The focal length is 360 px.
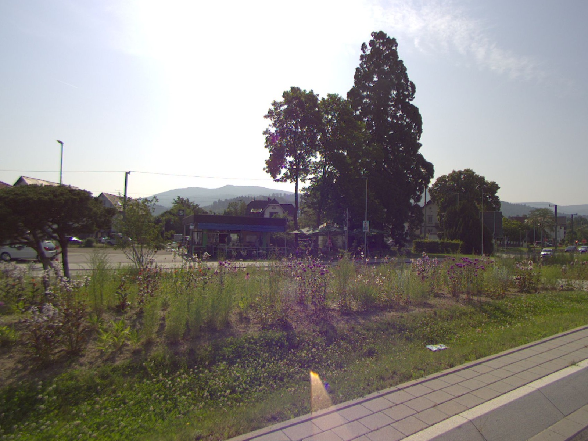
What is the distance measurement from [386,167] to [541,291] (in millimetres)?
38955

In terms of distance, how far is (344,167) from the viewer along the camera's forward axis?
3523cm

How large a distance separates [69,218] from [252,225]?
2577cm

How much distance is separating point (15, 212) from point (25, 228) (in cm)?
32

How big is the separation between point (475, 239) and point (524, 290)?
48.2 metres

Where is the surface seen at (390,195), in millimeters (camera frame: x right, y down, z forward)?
(11792, -2957, 44436)

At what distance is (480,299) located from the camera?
7.27 m

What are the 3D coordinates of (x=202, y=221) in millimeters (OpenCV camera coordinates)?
(-7824, 102, 30804)

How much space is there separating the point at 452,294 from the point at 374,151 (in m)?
31.6

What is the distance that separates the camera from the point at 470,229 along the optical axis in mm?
52943

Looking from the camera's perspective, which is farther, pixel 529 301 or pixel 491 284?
pixel 491 284

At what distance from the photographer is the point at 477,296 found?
7533mm

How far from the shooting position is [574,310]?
616 centimetres

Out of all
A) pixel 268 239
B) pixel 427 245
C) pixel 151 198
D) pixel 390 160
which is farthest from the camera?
pixel 427 245

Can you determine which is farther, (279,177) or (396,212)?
(396,212)

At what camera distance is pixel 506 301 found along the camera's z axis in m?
7.24

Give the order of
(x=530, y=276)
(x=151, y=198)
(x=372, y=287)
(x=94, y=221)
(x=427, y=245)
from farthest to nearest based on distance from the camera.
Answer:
(x=427, y=245) > (x=151, y=198) > (x=530, y=276) > (x=94, y=221) > (x=372, y=287)

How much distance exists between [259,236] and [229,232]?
7.43 metres

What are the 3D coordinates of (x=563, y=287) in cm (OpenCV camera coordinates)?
(708, 169, 952)

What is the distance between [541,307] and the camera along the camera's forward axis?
283 inches

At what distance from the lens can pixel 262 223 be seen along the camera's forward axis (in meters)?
32.8

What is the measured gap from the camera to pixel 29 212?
6313 mm

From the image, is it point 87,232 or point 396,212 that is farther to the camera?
point 396,212
